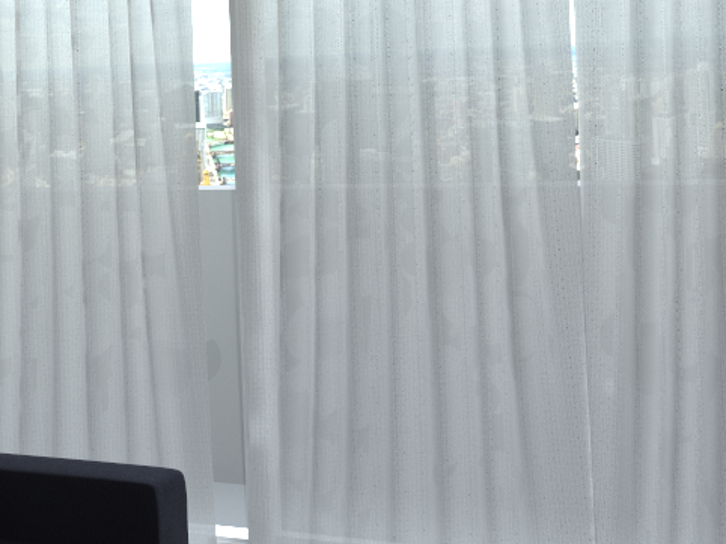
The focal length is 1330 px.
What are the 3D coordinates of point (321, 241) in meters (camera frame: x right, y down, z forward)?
(-0.13, -0.10, 4.23)

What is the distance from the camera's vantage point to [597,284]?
3919mm

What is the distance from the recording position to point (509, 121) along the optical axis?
3.93 metres

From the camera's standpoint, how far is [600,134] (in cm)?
386

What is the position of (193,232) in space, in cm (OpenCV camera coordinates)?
(-57, -13, 447)

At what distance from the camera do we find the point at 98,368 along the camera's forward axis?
4.66 meters

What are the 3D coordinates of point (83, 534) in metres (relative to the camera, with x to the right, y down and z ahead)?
(-0.81, 0.75, 3.98)

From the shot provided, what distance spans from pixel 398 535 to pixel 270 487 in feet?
1.52

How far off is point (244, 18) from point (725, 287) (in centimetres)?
170

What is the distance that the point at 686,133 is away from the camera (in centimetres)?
377

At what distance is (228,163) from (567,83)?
1.25m

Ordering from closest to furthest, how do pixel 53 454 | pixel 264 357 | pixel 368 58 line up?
1. pixel 368 58
2. pixel 264 357
3. pixel 53 454

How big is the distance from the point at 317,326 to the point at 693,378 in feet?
3.79

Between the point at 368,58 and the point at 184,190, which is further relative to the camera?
the point at 184,190

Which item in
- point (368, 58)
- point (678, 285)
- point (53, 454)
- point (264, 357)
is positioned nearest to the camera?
point (678, 285)

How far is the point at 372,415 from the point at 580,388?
674 millimetres

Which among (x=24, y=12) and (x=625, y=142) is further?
(x=24, y=12)

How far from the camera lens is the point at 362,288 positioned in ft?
13.7

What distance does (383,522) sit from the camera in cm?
429

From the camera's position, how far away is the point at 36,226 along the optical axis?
4.71 m

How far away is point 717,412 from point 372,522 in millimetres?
1145

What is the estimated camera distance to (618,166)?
3893 mm

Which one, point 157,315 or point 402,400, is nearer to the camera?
point 402,400
